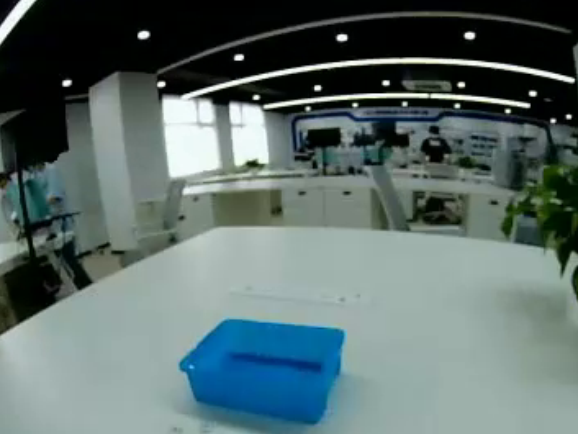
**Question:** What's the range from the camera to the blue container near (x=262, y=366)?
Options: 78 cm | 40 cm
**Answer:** 40 cm

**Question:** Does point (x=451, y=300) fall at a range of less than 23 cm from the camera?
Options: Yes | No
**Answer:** No

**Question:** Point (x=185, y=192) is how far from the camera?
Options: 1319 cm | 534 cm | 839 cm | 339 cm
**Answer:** 339 cm

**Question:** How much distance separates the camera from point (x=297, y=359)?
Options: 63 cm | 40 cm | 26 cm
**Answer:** 40 cm

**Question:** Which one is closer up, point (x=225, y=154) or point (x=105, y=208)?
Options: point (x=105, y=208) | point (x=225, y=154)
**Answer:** point (x=105, y=208)

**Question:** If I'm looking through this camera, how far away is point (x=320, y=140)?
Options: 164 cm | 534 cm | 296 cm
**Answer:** 534 cm

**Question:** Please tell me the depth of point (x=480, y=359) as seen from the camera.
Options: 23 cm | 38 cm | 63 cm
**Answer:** 38 cm

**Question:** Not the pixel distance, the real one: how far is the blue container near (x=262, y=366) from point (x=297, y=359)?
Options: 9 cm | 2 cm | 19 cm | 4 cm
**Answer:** 4 cm

